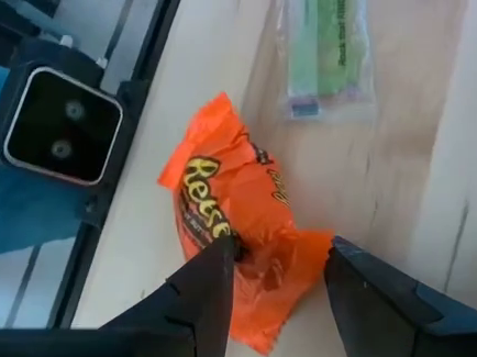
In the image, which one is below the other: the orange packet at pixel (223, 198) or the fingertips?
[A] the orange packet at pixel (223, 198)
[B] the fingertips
B
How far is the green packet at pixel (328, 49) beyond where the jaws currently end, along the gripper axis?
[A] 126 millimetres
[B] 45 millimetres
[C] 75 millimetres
B
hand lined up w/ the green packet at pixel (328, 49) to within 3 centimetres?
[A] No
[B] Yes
A
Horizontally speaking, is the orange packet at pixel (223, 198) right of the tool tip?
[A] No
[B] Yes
A
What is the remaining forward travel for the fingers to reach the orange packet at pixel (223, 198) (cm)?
0.8 centimetres
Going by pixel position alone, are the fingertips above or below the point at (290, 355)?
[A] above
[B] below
A
